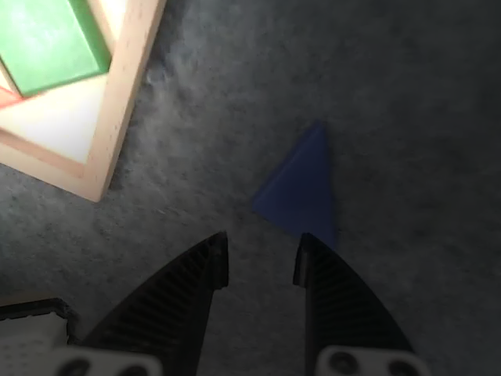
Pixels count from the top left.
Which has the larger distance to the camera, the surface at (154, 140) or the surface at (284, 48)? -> The surface at (154, 140).
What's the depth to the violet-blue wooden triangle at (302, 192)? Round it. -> ~14 cm.
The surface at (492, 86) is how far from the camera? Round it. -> ~13 cm.
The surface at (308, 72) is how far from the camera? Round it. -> ~13 cm.
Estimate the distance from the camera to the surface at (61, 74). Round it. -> ~13 cm.
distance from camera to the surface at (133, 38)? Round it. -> ~12 cm.
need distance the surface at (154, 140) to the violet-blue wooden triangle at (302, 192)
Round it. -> ~6 cm.
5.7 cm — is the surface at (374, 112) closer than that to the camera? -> No.
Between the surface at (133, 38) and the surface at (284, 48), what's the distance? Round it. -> ~5 cm.
